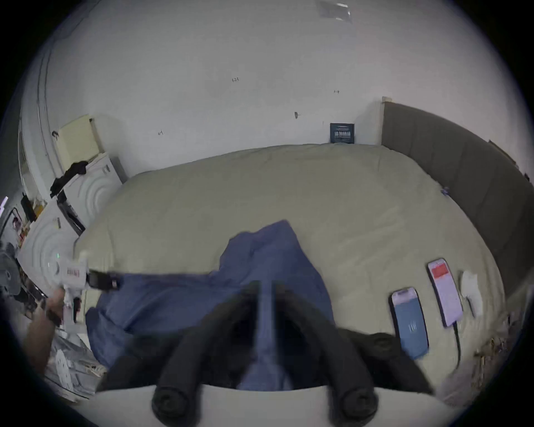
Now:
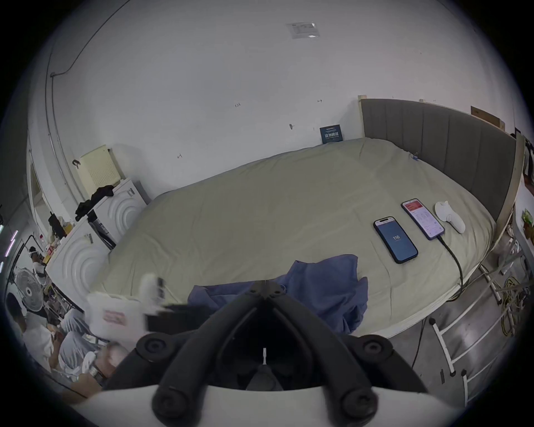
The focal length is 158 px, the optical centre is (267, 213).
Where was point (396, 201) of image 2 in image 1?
[420, 259]
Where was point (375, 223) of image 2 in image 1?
[392, 296]
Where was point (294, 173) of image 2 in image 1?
[289, 178]
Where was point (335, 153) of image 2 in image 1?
[345, 159]
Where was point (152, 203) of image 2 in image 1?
[128, 182]
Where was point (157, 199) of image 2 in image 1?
[133, 179]
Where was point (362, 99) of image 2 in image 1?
[386, 101]
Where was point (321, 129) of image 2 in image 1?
[332, 125]
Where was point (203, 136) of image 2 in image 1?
[189, 113]
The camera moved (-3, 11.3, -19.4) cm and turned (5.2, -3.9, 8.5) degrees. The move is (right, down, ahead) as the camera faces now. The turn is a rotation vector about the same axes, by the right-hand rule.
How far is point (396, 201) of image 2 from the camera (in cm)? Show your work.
Match in image 1: (420, 259)
Lens distortion: too large to triangulate
Depth ≈ 40.5 cm
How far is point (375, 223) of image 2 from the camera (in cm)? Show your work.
Match in image 1: (392, 296)
Lens distortion: too large to triangulate
Depth ≈ 37.8 cm
